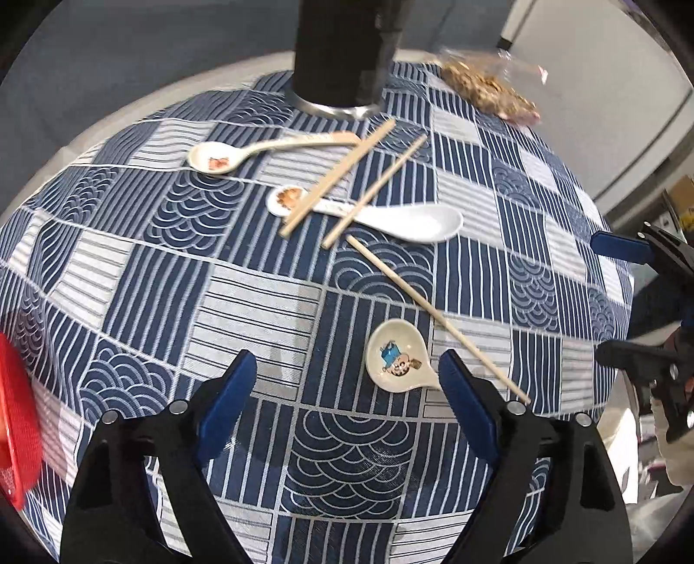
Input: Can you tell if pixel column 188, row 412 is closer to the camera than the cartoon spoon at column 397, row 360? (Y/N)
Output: Y
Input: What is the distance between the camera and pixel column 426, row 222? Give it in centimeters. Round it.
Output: The camera is 18 cm from pixel column 426, row 222.
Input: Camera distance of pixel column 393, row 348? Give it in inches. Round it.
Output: 6 in, roughly.
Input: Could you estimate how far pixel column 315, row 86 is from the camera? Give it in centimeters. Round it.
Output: 21 cm, roughly.
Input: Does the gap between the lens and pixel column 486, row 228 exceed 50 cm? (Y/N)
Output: N
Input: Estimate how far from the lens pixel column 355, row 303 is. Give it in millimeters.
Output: Somewhere near 167 mm.
